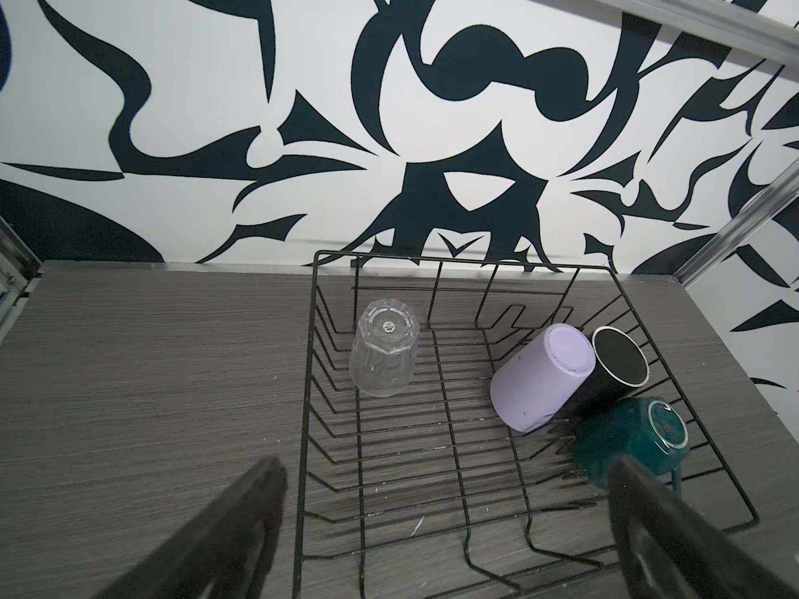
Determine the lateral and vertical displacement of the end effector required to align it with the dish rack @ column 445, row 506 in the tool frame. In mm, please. right: 7mm, down: 284mm
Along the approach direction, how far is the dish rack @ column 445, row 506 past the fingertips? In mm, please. 168mm
